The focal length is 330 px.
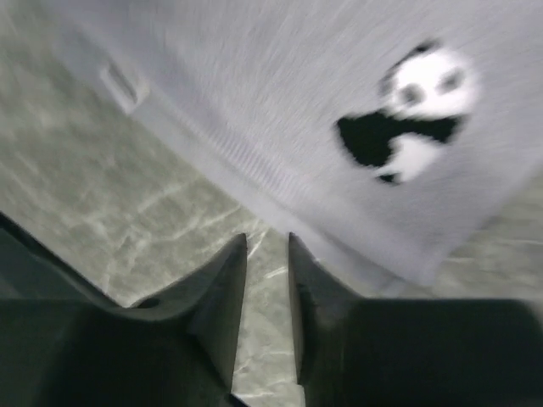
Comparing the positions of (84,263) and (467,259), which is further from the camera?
(84,263)

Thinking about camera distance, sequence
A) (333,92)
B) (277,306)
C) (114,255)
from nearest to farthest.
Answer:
(333,92)
(277,306)
(114,255)

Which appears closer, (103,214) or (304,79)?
(304,79)

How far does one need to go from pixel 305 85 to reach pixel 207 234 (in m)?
0.112

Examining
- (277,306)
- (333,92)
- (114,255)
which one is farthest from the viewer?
(114,255)

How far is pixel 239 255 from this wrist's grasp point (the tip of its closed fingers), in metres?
0.024

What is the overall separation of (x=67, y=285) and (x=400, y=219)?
0.255 meters

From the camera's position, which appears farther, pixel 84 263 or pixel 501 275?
pixel 84 263

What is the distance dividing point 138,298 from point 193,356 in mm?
211

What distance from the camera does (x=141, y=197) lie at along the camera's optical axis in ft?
0.730

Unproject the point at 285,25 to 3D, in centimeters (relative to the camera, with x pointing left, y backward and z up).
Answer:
(-0.4, -17.0, 9.0)

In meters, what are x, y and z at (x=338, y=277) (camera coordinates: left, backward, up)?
(-0.037, -0.206, -0.047)

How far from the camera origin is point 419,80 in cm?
16.3

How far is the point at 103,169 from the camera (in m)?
0.223

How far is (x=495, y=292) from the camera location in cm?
18.5

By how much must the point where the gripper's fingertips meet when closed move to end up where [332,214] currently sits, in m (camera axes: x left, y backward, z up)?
(-0.037, -0.045, 0.011)

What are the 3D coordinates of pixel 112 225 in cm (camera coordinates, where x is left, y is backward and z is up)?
(11.8, -23.6, -1.7)

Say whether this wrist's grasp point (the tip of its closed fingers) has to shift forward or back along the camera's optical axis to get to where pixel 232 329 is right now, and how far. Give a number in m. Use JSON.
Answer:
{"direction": "back", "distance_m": 0.036}

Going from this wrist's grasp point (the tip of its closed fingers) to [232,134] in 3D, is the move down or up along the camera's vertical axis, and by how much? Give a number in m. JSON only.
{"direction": "up", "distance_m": 0.058}

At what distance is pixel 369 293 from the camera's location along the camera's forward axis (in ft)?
0.669

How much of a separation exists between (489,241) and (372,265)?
63 millimetres

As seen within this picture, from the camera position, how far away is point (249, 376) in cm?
24.8

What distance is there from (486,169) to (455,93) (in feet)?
0.136

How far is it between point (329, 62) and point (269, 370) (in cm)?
20.9

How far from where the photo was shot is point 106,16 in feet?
0.626

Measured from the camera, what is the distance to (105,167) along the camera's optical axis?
22.2 centimetres

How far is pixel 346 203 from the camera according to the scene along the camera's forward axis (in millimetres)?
191
